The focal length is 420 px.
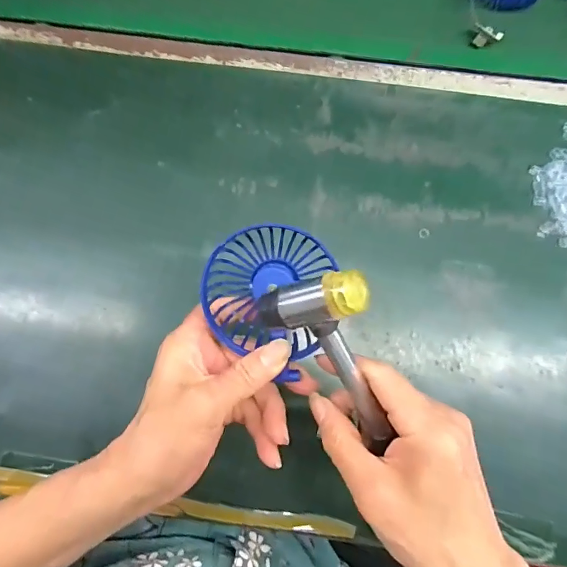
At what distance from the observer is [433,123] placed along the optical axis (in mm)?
423

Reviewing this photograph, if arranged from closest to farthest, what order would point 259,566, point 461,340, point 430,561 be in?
point 430,561 → point 259,566 → point 461,340

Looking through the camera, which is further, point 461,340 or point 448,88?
point 448,88

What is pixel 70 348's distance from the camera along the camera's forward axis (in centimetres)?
34.6

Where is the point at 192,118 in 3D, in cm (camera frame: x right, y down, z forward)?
(-9.2, -16.7, 40.5)

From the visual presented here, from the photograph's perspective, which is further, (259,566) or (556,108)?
(556,108)

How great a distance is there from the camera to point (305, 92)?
0.417m

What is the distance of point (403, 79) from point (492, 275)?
0.711 ft

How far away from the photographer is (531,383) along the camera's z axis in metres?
0.385

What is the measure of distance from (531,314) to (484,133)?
0.180 meters

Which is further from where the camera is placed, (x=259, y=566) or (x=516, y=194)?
(x=516, y=194)

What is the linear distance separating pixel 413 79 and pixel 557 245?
0.213m

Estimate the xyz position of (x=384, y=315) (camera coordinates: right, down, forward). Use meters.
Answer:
(0.088, 0.026, 0.386)

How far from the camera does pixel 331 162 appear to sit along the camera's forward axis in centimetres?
40.9

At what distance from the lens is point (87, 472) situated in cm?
24.1

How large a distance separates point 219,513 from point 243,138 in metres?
0.334

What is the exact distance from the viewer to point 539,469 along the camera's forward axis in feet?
1.217

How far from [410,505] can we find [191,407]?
0.119 m

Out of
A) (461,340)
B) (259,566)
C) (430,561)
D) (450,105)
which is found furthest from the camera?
(450,105)

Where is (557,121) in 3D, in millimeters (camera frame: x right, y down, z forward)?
(274, -165, 438)

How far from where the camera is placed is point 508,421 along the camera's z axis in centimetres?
37.6

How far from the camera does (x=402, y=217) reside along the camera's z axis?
0.401 m

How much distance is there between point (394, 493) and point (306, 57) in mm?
394
